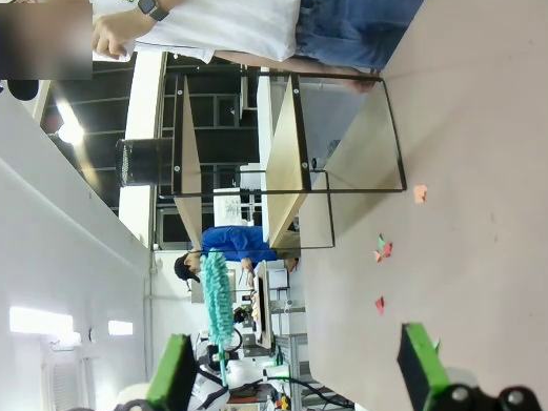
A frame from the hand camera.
[request] Not the pixel distance, the real one: how far is the point at (422, 402) from the point at (36, 322)? Answer in centimetres. A rough figure will do. Tell me briefly.
[reply] About 293 centimetres.
[request] Please tell me the depth of the point at (51, 331) as seen from the camera. Answer in centimetres. A rough figure will do. Tell me briefly.
[reply] 250 centimetres.
[request] Please verify whether the lens is less than 20 centimetres from the point at (422, 402). (Y/N)
[reply] Y.
[request] Which of the point at (335, 313) or the point at (418, 338) is the shorter distance from the camera? Tell me briefly.
[reply] The point at (418, 338) is closer.
[request] closer to camera: the point at (6, 300) or the point at (326, 191)? Tell me briefly.
[reply] It looks like the point at (326, 191) is nearer.
